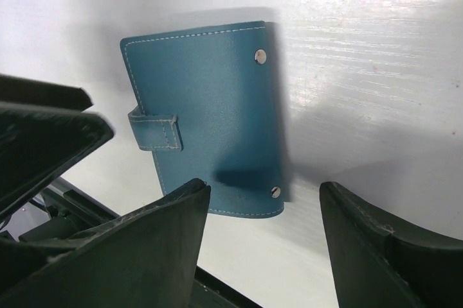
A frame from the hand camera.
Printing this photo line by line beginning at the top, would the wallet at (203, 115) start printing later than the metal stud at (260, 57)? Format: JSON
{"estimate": "yes"}
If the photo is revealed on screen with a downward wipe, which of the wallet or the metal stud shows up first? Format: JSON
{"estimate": "the metal stud"}
